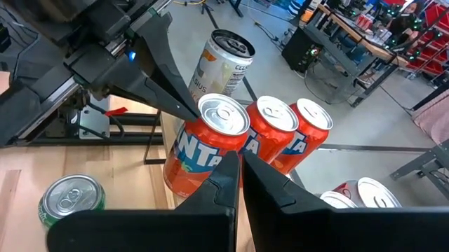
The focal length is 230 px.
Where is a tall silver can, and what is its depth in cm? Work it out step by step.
Position in the image: (225, 61)
Opposite edges: (199, 59), (241, 80)
Apparent size = sqrt((241 - 199)^2 + (80 - 59)^2) = 47 px
Real size ≈ 5.3 cm
Depth = focal length * real size / apparent size = 230 * 5.3 / 47 = 25.9 cm
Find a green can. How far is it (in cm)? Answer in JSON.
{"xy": [74, 194], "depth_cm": 25.0}
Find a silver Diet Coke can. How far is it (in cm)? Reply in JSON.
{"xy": [365, 191], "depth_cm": 22.3}
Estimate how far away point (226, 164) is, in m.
0.09
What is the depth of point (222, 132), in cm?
20.0
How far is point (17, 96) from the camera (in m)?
0.12
